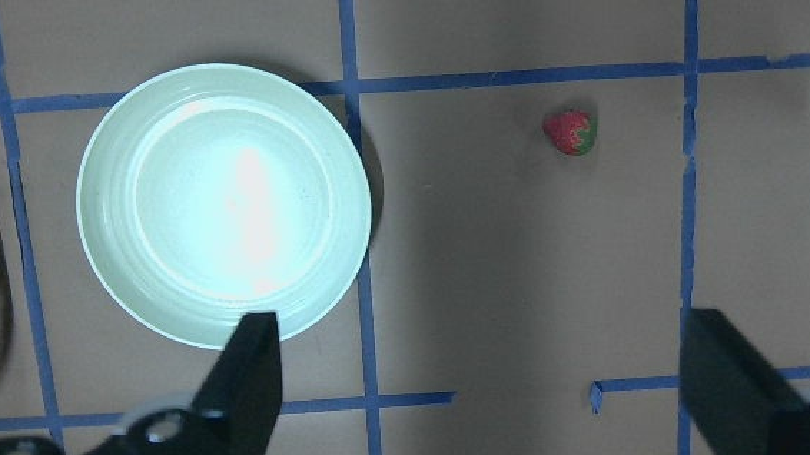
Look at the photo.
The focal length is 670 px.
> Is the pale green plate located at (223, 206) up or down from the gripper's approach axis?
down
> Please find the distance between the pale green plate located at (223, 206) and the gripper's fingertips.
about 34.5 cm
